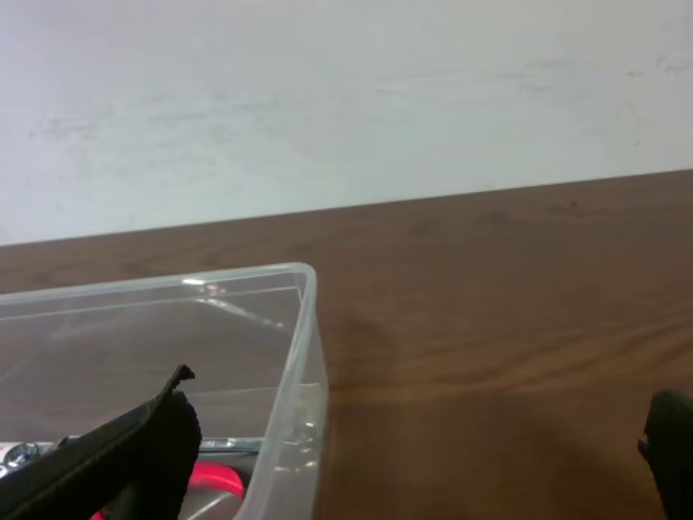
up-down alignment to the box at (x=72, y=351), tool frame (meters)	down by 0.123
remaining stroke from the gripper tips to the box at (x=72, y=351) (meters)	0.195
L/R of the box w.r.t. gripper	left
